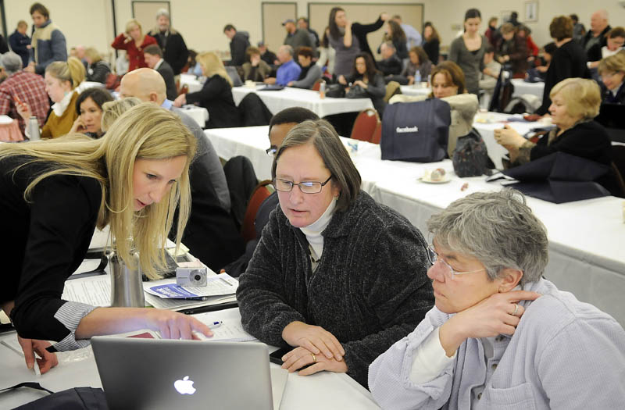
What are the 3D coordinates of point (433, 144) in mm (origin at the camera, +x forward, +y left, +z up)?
(3777, -718, 363)

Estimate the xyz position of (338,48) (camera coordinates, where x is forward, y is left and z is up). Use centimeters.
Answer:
(867, -36, 215)

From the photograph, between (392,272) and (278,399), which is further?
(392,272)

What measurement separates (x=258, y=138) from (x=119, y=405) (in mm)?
3712

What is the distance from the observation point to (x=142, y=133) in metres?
1.52

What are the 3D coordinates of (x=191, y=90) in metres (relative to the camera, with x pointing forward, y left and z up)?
(9.34, 1.79, 1.68)

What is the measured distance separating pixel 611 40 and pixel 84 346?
7913 millimetres

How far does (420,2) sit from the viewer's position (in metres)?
17.9

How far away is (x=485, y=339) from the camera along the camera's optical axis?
1314mm

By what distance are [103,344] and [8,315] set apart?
62cm

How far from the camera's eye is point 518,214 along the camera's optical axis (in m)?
1.20

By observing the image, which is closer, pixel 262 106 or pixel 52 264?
pixel 52 264

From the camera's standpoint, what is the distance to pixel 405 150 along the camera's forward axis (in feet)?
12.6

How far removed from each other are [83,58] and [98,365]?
38.5ft

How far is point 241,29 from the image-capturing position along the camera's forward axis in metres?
16.2

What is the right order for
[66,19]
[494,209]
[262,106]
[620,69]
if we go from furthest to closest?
1. [66,19]
2. [262,106]
3. [620,69]
4. [494,209]

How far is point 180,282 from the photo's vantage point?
6.65 ft

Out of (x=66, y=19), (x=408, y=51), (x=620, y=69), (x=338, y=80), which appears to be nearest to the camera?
(x=620, y=69)

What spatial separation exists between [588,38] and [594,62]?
90 cm

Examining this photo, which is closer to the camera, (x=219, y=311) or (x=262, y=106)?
(x=219, y=311)

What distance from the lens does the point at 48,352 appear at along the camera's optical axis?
1534 mm

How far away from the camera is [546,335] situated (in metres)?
1.14

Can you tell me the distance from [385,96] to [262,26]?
9.99 metres
